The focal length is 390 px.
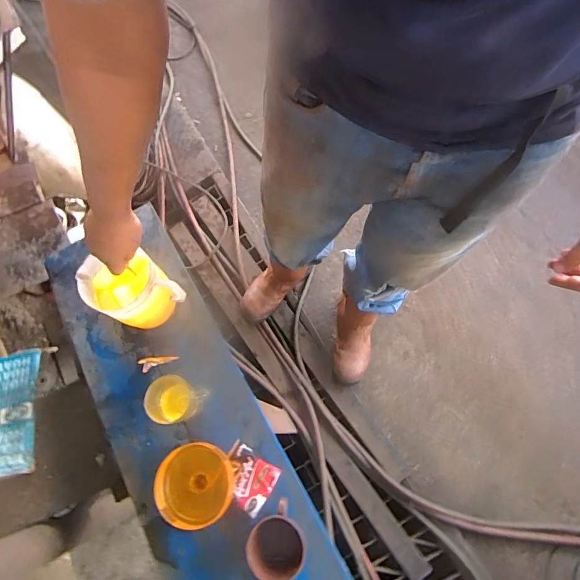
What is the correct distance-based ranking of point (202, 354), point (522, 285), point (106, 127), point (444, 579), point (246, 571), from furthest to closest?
point (522, 285) → point (444, 579) → point (202, 354) → point (246, 571) → point (106, 127)

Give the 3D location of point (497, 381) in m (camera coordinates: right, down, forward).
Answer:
(0.640, 0.282, 1.207)

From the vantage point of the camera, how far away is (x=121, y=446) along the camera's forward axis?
720 mm

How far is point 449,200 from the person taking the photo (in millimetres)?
526

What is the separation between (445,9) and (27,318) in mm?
1551

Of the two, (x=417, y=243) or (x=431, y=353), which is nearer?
(x=417, y=243)

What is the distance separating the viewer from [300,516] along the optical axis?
2.161 ft

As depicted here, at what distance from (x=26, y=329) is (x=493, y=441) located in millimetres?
1580

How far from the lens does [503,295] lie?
130.1 centimetres

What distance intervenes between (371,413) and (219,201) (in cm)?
91.7

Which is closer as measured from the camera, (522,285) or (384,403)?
(384,403)

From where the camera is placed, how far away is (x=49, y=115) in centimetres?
136.2

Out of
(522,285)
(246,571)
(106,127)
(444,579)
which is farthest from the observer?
(522,285)

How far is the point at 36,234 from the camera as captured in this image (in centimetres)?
104.0

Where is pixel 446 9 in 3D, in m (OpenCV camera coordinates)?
(0.092, -0.164, 0.229)

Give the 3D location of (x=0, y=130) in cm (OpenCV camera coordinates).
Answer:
(-86.5, -47.9, 117.3)

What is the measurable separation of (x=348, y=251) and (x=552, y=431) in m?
0.83

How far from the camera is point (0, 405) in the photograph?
2.844 feet

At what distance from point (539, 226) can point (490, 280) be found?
0.33m

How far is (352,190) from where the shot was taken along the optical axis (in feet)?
1.88

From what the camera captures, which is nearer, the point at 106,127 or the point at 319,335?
the point at 106,127

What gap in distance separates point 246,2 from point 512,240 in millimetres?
1688

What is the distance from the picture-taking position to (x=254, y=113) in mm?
1617
